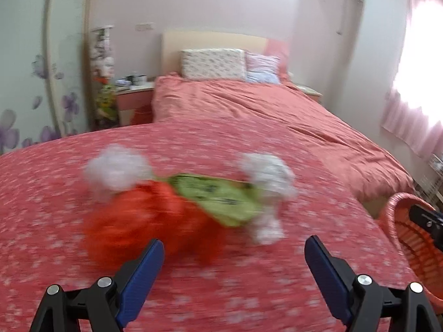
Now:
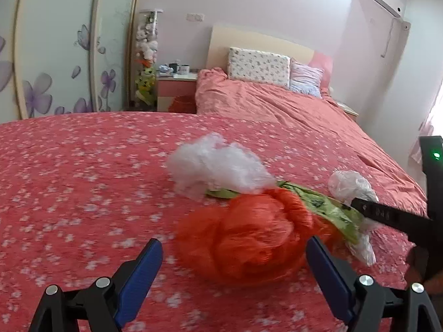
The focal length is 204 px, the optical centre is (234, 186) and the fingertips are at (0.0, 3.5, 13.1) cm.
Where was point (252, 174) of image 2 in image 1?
[131, 173]
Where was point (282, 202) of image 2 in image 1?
[152, 193]
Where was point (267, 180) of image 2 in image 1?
[142, 176]
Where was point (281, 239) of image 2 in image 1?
[140, 227]
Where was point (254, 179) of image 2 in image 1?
[130, 177]
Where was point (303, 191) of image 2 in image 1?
[199, 179]
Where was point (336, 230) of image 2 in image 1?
[209, 213]
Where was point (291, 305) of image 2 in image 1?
[176, 289]
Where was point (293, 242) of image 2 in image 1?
[156, 229]
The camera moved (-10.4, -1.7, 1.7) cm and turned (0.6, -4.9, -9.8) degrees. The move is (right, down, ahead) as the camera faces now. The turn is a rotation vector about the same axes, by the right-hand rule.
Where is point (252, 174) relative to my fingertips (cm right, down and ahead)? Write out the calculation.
Same point in image 1: (131, 173)
Lens distortion: too large to triangulate
Estimated depth ≈ 17.8 cm
Right of the camera = (x - centre x) * depth / focal length = (252 - 234) * 17.8 / 204 = 1.6 cm
Down from the camera = (y - centre y) * depth / focal length = (174 - 186) * 17.8 / 204 = -1.0 cm
Offset = (right, down, depth) - fingertips = (1.6, -1.0, 17.8) - (0.0, 3.5, 13.1) = (1.6, -4.5, 4.7) cm
Would the fingertips close on that exact spot? no
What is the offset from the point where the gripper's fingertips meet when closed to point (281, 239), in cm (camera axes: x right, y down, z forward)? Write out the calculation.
Same point in image 1: (140, 227)
Lens distortion: too large to triangulate
Estimated depth ≈ 14.1 cm
Right of the camera ≈ 3.4 cm
Down from the camera ≈ 3.9 cm
Offset = (right, down, depth) - fingertips = (3.4, 3.9, 14.1) - (0.0, 3.5, 13.1) = (3.4, 0.4, 1.0) cm
Would the fingertips close on that exact spot? maybe
